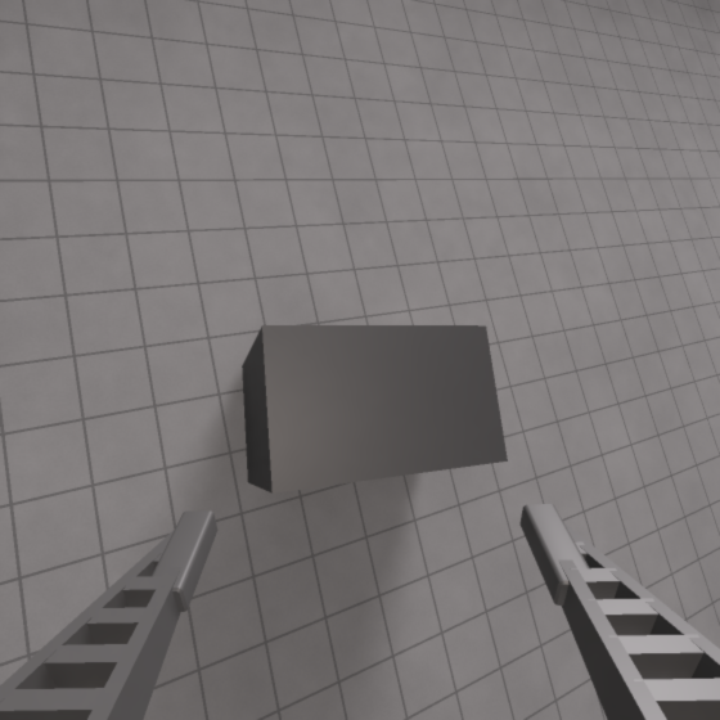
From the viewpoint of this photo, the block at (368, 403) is 145 mm away.
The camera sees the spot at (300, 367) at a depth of 139 mm.
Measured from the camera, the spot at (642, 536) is 258 mm away.
